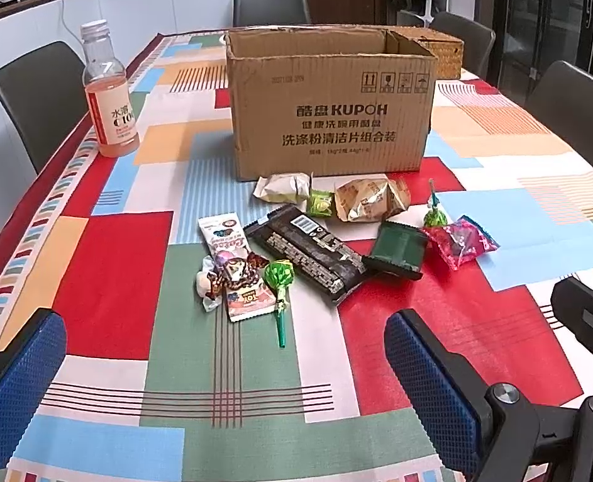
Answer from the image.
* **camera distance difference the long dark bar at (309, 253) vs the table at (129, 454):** 0.132 m
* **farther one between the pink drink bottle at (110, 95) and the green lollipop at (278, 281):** the pink drink bottle
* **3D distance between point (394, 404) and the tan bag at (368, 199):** 0.198 m
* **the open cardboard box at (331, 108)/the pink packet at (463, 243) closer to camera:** the pink packet
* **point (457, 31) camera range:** 0.960 m
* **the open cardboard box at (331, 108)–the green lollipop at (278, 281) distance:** 0.199 m
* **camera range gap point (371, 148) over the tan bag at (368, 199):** 0.065 m
